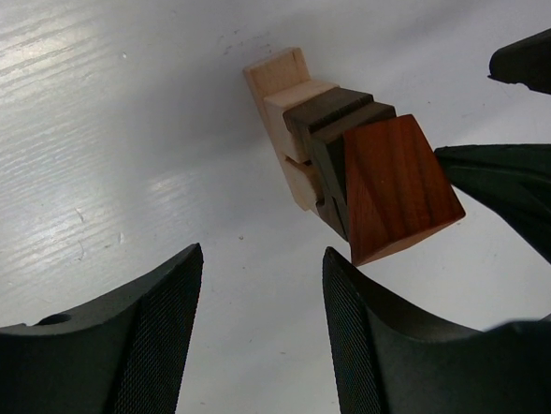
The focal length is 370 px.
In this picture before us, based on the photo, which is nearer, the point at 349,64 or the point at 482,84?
the point at 349,64

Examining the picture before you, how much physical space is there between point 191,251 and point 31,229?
11.2cm

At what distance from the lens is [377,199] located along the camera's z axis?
0.394 ft

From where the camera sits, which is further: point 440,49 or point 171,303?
point 440,49

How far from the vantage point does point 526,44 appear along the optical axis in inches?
5.16

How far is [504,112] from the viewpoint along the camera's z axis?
266 millimetres

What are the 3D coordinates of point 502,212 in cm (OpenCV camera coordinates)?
(7.9, 0.2, 12.6)

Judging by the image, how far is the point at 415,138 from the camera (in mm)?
127

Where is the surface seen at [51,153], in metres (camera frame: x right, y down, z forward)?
(-0.110, -0.026, 0.178)

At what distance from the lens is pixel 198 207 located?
0.22m

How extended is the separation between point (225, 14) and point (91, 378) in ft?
0.56

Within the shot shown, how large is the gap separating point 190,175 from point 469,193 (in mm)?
140

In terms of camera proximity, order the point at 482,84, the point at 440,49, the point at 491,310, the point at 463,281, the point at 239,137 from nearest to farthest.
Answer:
the point at 239,137 → the point at 440,49 → the point at 482,84 → the point at 463,281 → the point at 491,310

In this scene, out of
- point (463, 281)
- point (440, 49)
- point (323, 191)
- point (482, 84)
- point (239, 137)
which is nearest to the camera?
point (323, 191)

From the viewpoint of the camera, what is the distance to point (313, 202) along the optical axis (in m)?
0.19

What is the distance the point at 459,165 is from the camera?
0.12 meters

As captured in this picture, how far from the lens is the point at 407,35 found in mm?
217

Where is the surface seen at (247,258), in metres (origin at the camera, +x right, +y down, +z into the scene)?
(-0.018, 0.034, 0.242)

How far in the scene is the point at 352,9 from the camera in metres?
0.20

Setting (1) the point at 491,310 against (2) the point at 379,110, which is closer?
(2) the point at 379,110

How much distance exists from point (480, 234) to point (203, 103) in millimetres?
257

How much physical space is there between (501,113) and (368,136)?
19.8cm

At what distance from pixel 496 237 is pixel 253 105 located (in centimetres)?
25.2
